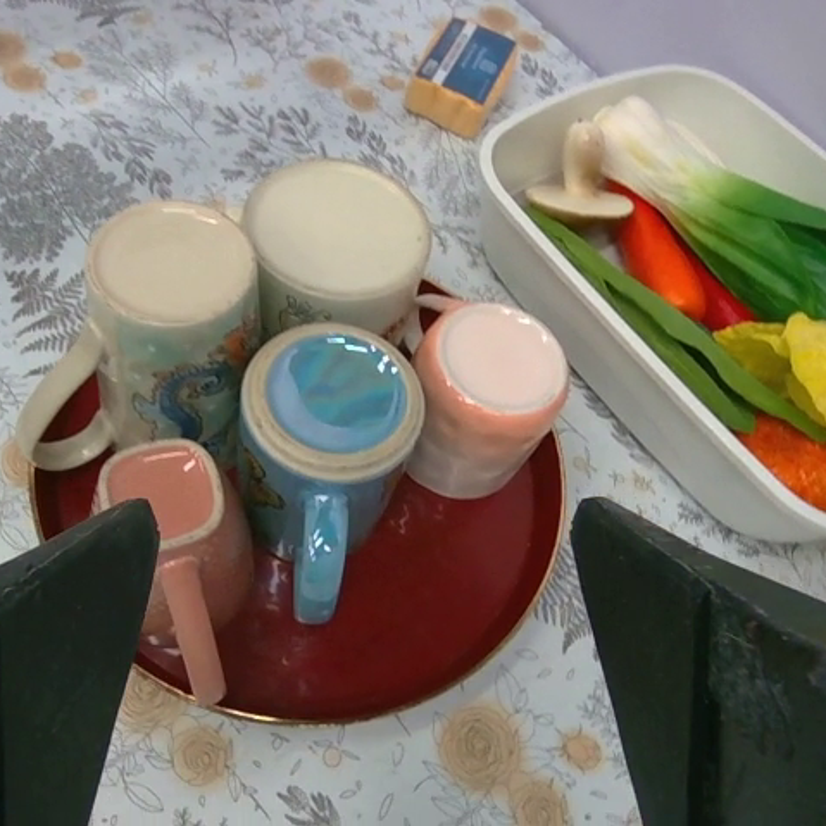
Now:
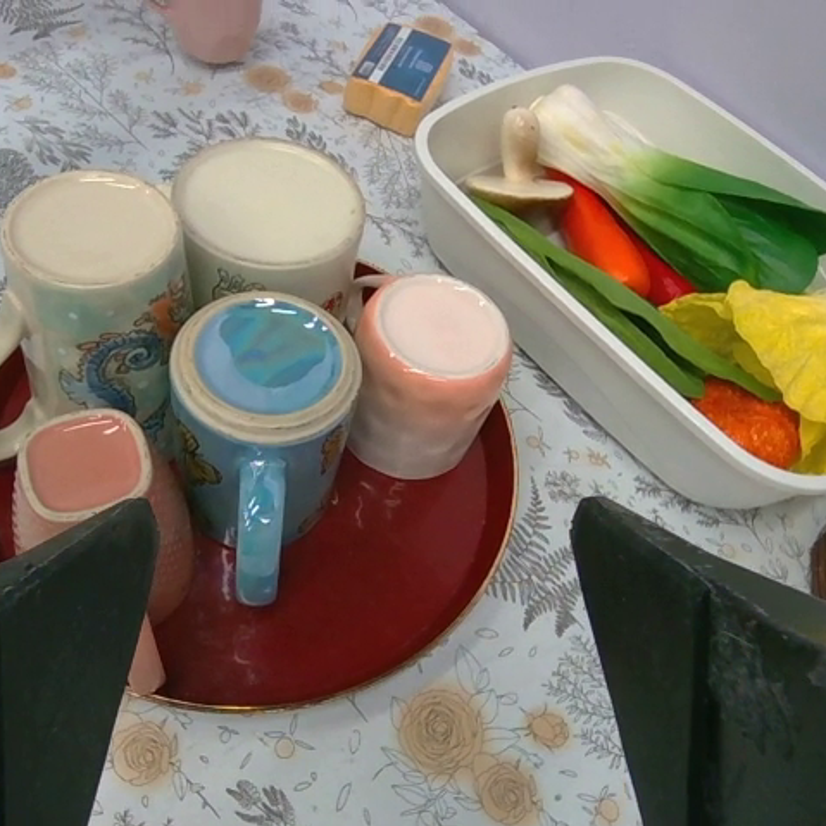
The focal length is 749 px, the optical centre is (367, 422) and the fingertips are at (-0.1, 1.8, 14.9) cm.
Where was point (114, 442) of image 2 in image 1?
[192, 477]
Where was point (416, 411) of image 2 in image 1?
[471, 440]
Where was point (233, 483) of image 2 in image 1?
[297, 513]
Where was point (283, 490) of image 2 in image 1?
[346, 523]
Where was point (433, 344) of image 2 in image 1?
[492, 377]
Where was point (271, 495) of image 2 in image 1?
[334, 528]
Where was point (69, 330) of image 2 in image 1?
[147, 360]
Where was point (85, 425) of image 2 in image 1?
[163, 455]
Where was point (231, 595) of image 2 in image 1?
[285, 609]
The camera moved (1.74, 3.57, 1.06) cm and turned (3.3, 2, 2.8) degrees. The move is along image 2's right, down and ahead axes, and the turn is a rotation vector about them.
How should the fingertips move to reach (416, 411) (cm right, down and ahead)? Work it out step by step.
Match in image 1: (471, 440)
Lens distortion: small
Without the rotation = (471, 440) rotated by (-3.3, -2, -2.8) degrees = (447, 479)
Disparity in y = 479 - 411 = 68 px
Pixels from centre = 479 - 422 = 57 px
Depth = (focal length * move down - pixels from centre * move ahead) / disparity = (749 * 3.57 - 57 * 1.06) / 68 = (2673.93 - 60.42) / 68 = 2613.51 / 68 = 38.4 cm
Right of the camera = (x - centre x) * depth / focal length = (416 - 367) * 38.4 / 749 = 2.5 cm
Down from the camera = (y - centre y) * depth / focal length = (411 - 422) * 38.4 / 749 = -0.6 cm
From the fingertips = (right, down, depth) - fingertips = (2.5, -0.6, 38.4) - (-0.1, 1.8, 14.9) = (2.6, -2.4, 23.5) cm
Would the fingertips close on that exact spot? no
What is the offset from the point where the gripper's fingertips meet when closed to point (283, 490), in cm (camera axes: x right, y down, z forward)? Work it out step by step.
Match in image 1: (346, 523)
Lens distortion: small
Without the rotation = (346, 523) rotated by (-3.3, -2, -2.8) degrees = (326, 569)
Disparity in y = 569 - 490 = 79 px
Pixels from centre = 569 - 422 = 147 px
Depth = (focal length * move down - pixels from centre * move ahead) / disparity = (749 * 3.57 - 147 * 1.06) / 79 = (2673.93 - 155.82) / 79 = 2518.11 / 79 = 31.9 cm
Right of the camera = (x - centre x) * depth / focal length = (283 - 367) * 31.9 / 749 = -3.6 cm
Down from the camera = (y - centre y) * depth / focal length = (490 - 422) * 31.9 / 749 = 2.9 cm
From the fingertips = (right, down, depth) - fingertips = (-3.6, 2.9, 31.9) - (-0.1, 1.8, 14.9) = (-3.5, 1.1, 17.0) cm
Would the fingertips close on that exact spot? no
